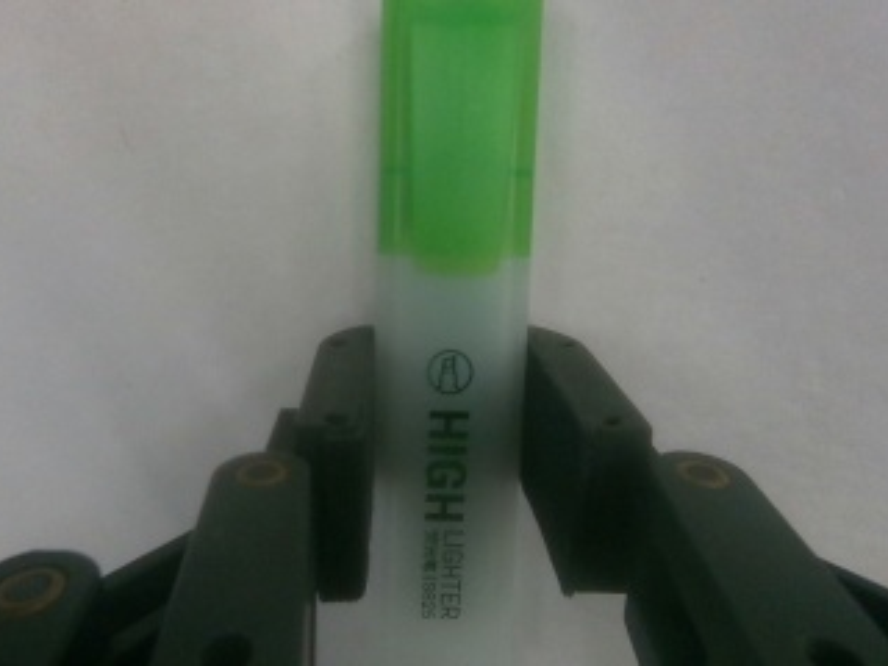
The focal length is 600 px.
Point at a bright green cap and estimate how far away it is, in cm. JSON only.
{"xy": [459, 43], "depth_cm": 7.6}
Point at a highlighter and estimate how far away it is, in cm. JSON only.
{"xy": [459, 92], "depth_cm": 7.7}
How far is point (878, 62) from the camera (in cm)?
9.8
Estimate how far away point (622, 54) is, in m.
0.099
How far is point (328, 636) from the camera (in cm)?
10.3
